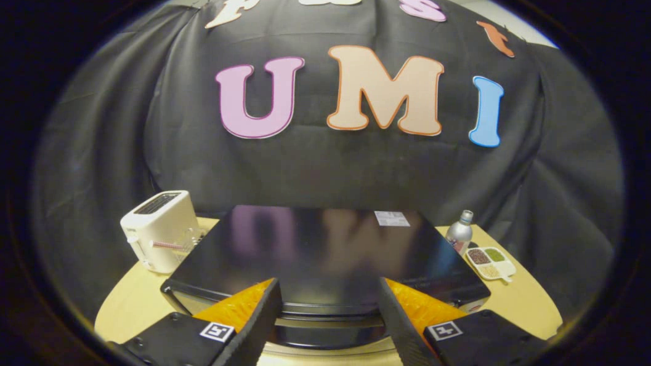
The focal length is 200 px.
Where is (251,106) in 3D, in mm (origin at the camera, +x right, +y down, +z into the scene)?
(-228, -277, 555)

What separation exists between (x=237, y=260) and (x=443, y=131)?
0.656 m

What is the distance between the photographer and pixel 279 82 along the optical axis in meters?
0.523

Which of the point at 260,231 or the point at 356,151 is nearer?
the point at 260,231

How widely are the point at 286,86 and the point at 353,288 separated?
1.941ft

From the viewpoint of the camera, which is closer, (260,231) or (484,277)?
(260,231)

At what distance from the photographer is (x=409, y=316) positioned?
0.260 ft

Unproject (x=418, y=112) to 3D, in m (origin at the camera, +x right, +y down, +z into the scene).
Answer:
(0.274, -0.250, 0.529)

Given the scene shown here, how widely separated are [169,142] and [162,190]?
249mm

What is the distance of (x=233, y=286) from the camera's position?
0.144 meters

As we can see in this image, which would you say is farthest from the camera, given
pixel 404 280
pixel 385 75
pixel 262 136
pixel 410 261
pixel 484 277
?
pixel 262 136

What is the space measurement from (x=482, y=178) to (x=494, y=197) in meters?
0.135

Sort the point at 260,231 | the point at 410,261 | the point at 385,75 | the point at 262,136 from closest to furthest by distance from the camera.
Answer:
the point at 410,261, the point at 260,231, the point at 385,75, the point at 262,136

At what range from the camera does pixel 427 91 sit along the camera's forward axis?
1.643 feet

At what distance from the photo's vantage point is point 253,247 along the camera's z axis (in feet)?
0.682

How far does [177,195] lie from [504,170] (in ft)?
3.689

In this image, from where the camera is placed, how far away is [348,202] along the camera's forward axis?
2.138ft

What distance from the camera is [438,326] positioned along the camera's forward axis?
0.187 feet

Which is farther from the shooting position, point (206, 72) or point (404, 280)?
point (206, 72)

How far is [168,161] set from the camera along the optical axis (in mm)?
616

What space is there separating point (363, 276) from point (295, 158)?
1.621 ft

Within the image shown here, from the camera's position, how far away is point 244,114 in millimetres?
563

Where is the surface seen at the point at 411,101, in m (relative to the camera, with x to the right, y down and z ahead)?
(0.248, -0.287, 0.518)
